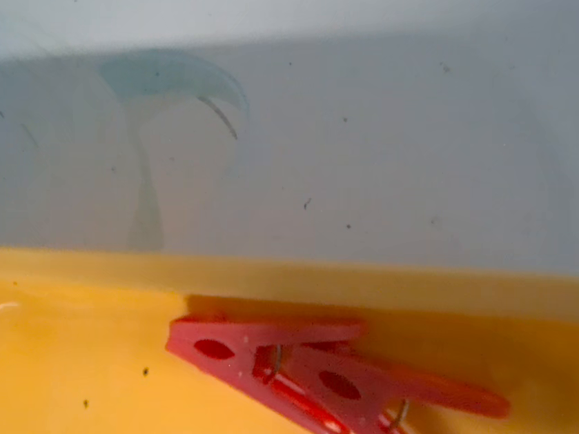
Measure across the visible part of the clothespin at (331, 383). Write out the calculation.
Physical size ≈ 3.1 cm
Endpoints: (305, 427), (364, 328)
Apparent size = √((364 − 305)² + (427 − 328)²) = 115 px
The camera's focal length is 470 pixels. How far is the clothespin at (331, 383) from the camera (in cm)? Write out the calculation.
Depth = focal length × physical size / apparent size = 470 × 3.1 / 115 = 12.7 cm
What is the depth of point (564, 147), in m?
0.127
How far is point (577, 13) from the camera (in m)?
0.129
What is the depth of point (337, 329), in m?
0.124
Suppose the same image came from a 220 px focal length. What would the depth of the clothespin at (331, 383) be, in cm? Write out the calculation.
Depth = focal length × physical size / apparent size = 220 × 3.1 / 115 = 5.9 cm
